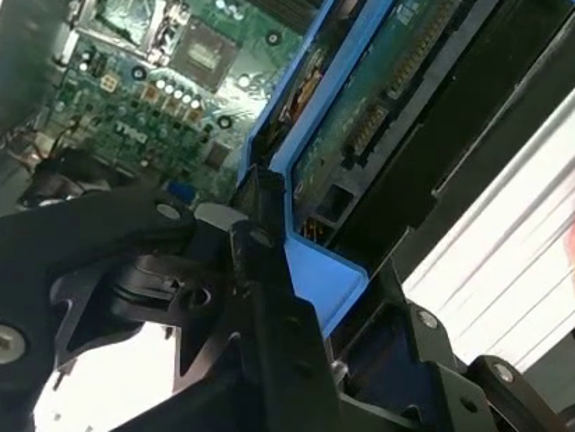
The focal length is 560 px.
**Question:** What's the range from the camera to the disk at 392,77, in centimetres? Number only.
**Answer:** 12.1

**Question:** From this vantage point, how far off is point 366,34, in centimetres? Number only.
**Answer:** 13.8

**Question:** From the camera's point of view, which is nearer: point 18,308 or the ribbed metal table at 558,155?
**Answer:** point 18,308

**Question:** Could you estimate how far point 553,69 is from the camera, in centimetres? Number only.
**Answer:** 27.2

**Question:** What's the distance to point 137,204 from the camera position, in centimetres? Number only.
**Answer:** 10.5

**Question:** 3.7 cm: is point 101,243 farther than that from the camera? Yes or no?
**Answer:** yes

